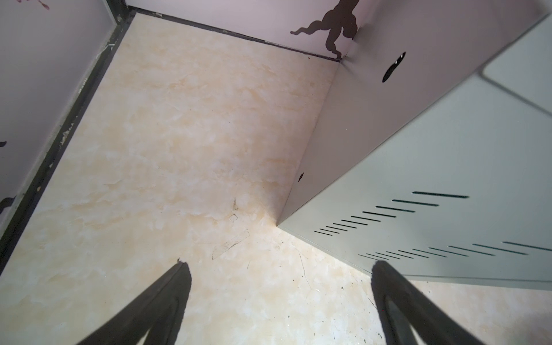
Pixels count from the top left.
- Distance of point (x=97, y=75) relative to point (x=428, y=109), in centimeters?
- Looks like 60.5 centimeters.
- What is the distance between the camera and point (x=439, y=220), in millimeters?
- Point (x=439, y=220) sits about 158 millimeters away.
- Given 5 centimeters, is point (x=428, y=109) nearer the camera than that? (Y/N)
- N
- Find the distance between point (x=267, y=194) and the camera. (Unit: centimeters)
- The depth is 38.0 centimeters.
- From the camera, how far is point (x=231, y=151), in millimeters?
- It's roughly 398 millimeters from the lens.
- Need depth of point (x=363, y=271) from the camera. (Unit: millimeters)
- Point (x=363, y=271) sits about 350 millimeters away.
